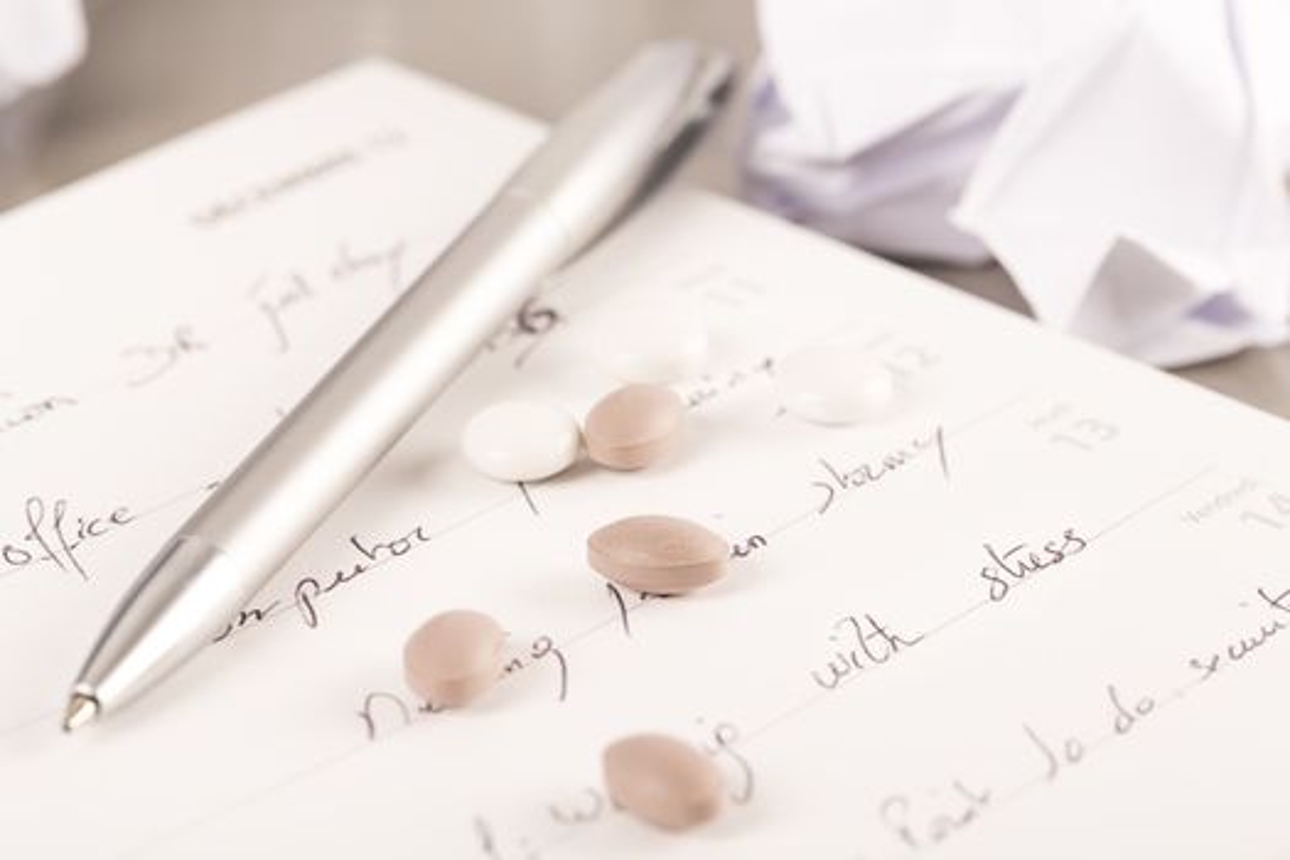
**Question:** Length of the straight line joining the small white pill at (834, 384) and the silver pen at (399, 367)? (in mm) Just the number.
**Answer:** 42

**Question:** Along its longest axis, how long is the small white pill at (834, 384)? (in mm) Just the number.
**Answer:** 12

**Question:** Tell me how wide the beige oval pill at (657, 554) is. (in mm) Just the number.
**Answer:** 7

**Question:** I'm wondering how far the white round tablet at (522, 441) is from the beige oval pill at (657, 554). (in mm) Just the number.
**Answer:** 24

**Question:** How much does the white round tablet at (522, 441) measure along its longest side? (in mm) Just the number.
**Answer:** 11

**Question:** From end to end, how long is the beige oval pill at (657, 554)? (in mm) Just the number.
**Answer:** 13

